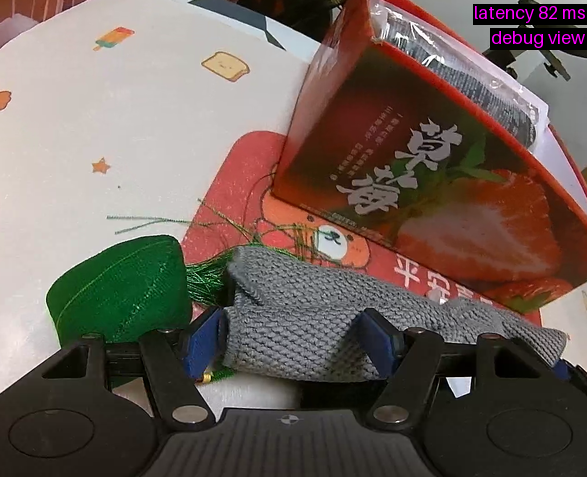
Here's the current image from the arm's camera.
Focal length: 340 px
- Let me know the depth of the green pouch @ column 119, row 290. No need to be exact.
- 109 mm.
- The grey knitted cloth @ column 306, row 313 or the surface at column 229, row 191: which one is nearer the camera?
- I'd say the grey knitted cloth @ column 306, row 313.
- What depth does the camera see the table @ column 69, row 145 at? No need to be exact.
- 177 mm, roughly.
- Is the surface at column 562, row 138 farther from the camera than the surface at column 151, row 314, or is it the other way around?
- The surface at column 562, row 138 is more distant.
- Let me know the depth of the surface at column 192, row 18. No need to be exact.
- The surface at column 192, row 18 sits about 310 mm away.
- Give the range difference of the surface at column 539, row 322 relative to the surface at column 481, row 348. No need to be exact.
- by 227 mm
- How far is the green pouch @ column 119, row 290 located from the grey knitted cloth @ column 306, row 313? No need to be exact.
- I get 76 mm.
